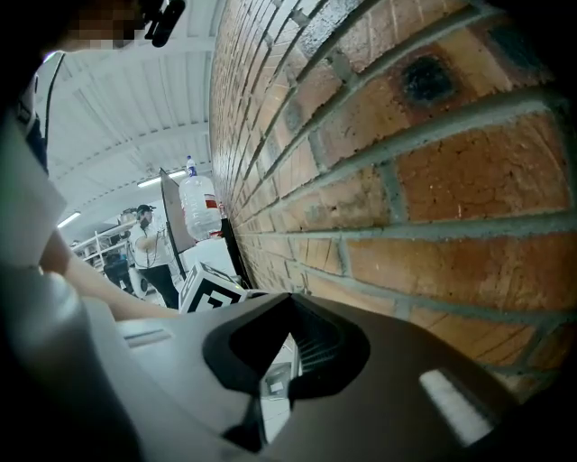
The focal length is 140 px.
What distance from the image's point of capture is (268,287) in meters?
0.61

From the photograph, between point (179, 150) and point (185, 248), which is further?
point (179, 150)

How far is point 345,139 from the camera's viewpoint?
0.10 m

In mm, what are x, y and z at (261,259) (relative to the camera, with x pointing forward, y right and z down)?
(545, -127, 123)

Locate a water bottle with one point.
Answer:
[199,206]

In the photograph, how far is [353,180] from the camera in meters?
0.11

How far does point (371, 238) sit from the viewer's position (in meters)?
0.11

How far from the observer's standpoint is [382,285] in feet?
0.36

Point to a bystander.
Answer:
[151, 248]

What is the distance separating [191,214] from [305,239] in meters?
0.87

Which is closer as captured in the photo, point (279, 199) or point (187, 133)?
point (279, 199)

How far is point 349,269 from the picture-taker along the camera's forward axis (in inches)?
5.63

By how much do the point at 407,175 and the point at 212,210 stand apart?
3.208 feet

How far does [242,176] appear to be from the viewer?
1.428 ft

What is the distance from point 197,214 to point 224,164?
1.173 feet

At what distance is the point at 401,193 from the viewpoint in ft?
0.26

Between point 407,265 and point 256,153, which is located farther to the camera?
point 256,153

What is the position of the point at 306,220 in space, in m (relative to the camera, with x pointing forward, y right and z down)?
(0.190, 0.020, -0.013)

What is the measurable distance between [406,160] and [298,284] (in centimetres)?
27.7
